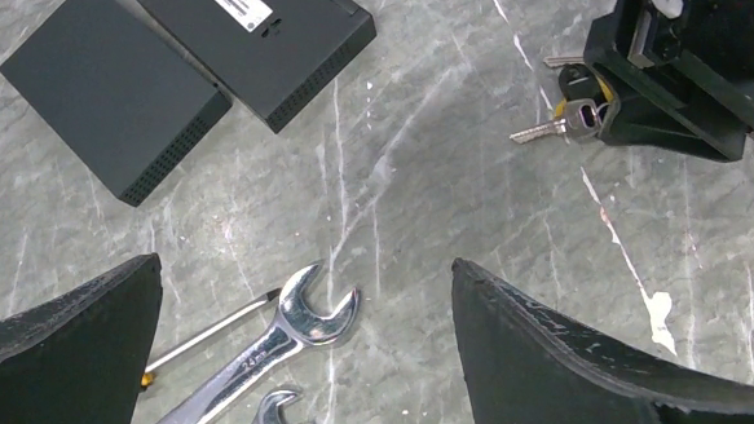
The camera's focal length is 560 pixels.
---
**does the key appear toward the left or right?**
Right

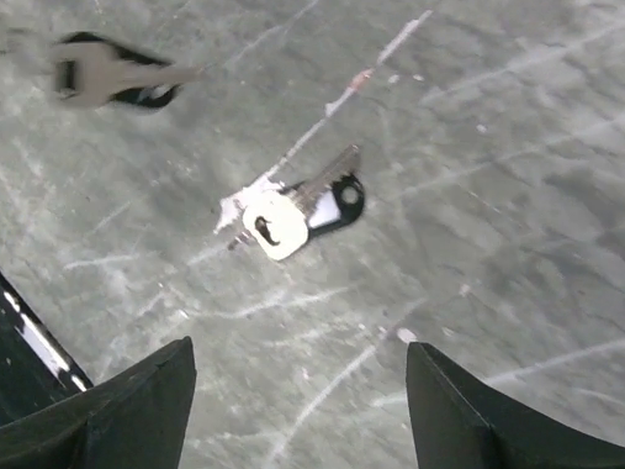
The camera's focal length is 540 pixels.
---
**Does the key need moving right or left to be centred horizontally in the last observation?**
Right

